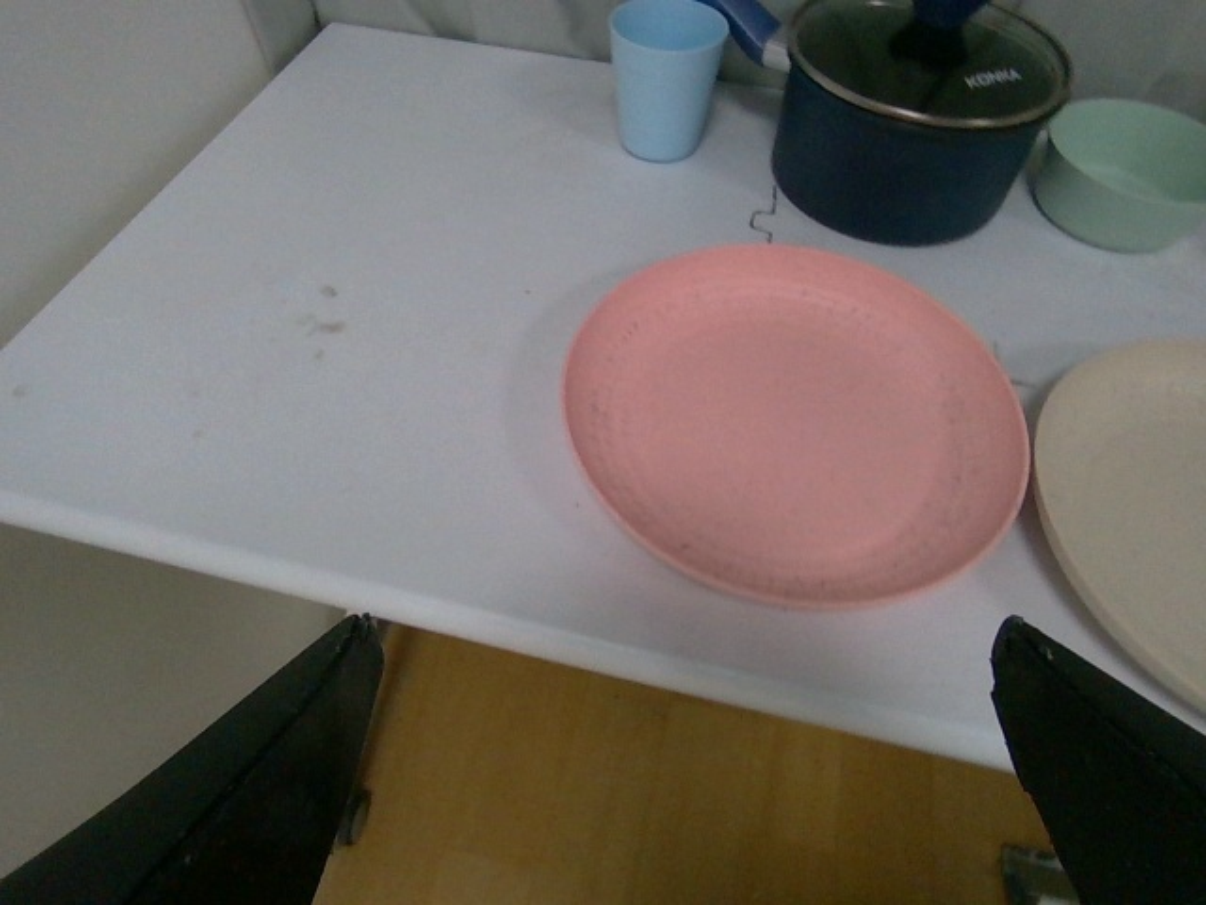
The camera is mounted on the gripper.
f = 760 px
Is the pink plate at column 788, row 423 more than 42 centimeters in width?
no
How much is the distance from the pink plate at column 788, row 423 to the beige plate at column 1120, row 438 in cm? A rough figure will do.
17 centimeters
